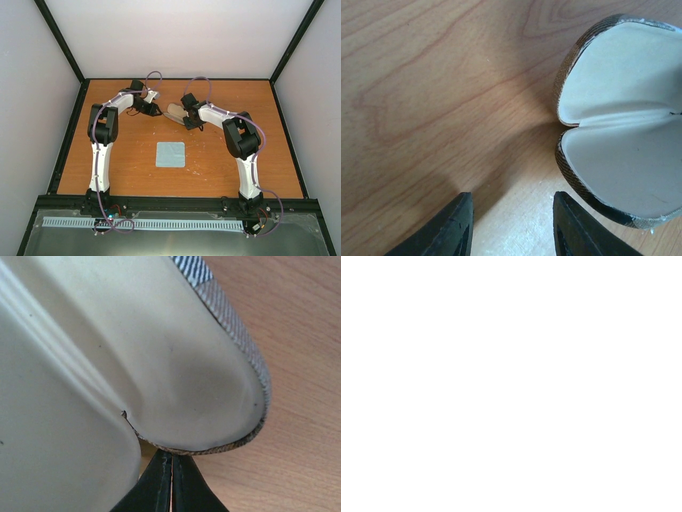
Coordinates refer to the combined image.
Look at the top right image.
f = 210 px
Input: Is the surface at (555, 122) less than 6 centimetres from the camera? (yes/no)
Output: No.
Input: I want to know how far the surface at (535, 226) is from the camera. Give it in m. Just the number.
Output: 0.115
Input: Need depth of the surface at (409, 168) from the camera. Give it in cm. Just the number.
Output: 8.8
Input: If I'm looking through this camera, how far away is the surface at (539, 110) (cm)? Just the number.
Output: 12.2
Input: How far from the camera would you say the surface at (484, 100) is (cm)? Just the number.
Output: 10.6
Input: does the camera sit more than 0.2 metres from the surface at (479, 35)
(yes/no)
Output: No.
